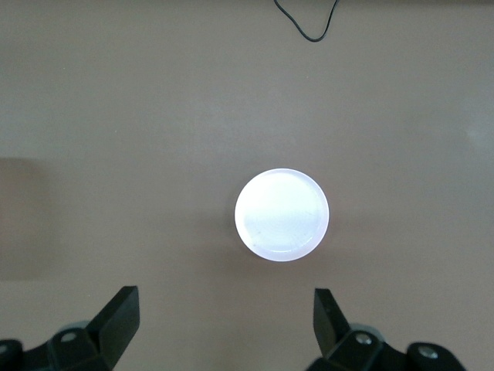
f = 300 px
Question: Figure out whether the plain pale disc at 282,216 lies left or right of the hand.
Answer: Right!

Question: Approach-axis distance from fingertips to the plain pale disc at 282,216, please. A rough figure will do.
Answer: 44 centimetres ahead.

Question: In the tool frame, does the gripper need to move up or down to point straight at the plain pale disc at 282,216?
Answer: It's down.

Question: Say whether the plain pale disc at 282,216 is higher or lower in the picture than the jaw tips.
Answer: The plain pale disc at 282,216 is higher in the picture.

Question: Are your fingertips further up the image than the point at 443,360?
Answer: Yes.

